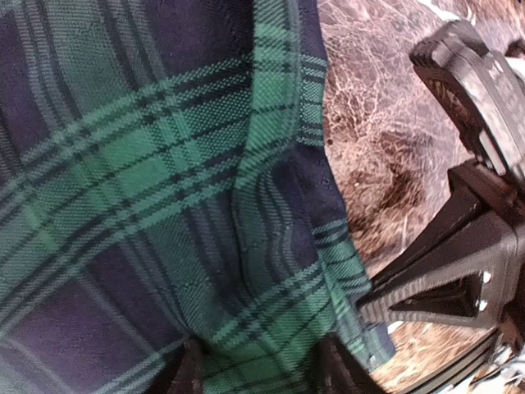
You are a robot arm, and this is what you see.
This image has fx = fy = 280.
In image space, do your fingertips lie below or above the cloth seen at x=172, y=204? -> below
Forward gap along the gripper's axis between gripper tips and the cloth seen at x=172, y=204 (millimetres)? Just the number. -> 12
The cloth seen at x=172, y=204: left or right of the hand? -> left
